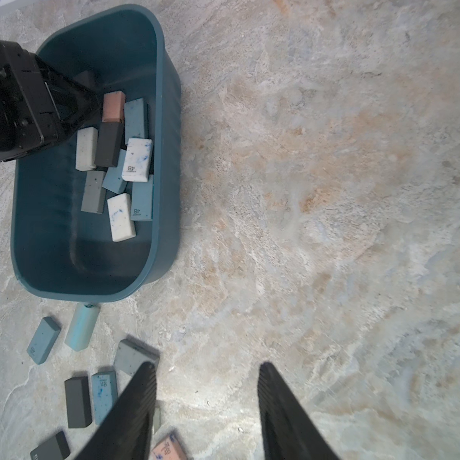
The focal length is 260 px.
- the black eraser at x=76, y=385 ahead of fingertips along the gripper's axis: 11.3 cm
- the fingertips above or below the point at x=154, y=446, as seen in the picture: above
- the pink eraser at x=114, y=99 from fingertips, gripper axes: 10.9 cm to the left, 8.0 cm up, 25.9 cm forward
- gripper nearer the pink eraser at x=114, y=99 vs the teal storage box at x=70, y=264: the teal storage box
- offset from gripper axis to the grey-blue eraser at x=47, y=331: 18.6 cm to the left, 14.1 cm down
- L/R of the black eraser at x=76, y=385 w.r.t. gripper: left
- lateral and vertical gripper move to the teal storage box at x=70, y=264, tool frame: 15.7 cm to the left, 7.4 cm down
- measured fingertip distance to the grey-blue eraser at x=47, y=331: 27.8 cm
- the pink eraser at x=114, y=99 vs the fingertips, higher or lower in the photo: higher
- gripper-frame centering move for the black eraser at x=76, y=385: 14.2 cm to the left, 17.4 cm down
